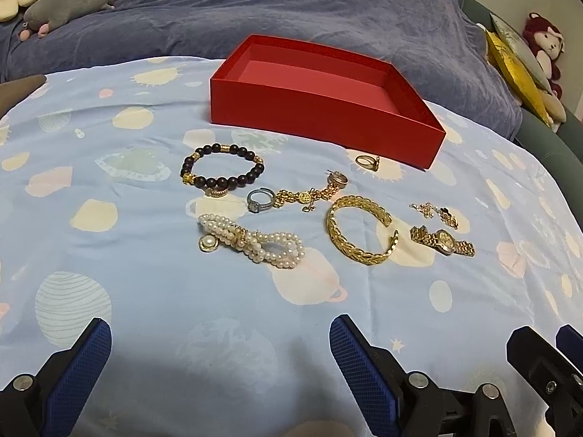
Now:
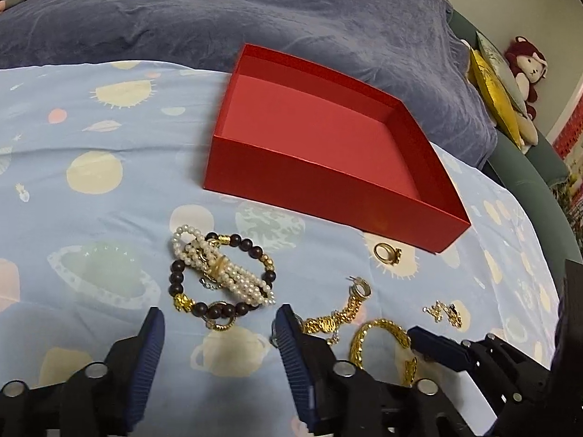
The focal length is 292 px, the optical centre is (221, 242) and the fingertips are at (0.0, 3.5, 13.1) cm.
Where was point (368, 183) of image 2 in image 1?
[343, 101]
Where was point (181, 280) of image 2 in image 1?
[189, 167]
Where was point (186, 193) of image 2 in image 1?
[198, 125]
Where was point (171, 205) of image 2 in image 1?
[185, 130]
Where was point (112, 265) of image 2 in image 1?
[139, 160]
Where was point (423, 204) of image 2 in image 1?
[396, 116]
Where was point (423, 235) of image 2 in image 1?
[406, 149]
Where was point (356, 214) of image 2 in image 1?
[335, 131]
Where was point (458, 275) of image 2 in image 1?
[453, 191]
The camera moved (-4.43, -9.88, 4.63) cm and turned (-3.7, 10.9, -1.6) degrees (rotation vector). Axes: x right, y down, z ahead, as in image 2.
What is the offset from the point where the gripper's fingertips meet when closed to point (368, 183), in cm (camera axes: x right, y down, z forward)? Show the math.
Match in image 1: (343, 101)
Lens distortion: too large to triangulate
Estimated depth ≈ 18.6 cm
Right of the camera ≈ 10.4 cm
Down from the camera ≈ -4.3 cm
From the fingertips = (right, down, depth) - fingertips = (10.4, -4.3, 18.6) - (0.0, 3.5, 13.1) = (10.4, -7.8, 5.5) cm
If I closed now, would that point be between the fingertips? no
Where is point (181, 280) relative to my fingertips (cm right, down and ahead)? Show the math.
Match in image 1: (189, 167)
Lens distortion: small
Corrected for the turn = (189, 167) rotated by (3.7, -10.9, 1.6) degrees = (132, 141)
Shift in y = 141 - 280 = -139 px
Pixels from centre = 141 - 242 = -101 px
Depth = (focal length · move down - pixels from centre · move ahead) / shift = (292 · (-9.88) - (-101) · 4.63) / (-139) = (-2884.96 - (-467.63)) / (-139) = -2417.33 / (-139) = 17.4 cm
Right of the camera = (x - centre x) · depth / focal length = (181 - 221) · 17.4 / 292 = -2.4 cm
Down from the camera = (y - centre y) · depth / focal length = (280 - 242) · 17.4 / 292 = 2.3 cm
From the fingertips = (right, down, depth) - fingertips = (-2.4, 2.3, 17.4) - (0.0, 3.5, 13.1) = (-2.4, -1.2, 4.3) cm
If I closed now, would that point be between the fingertips? no
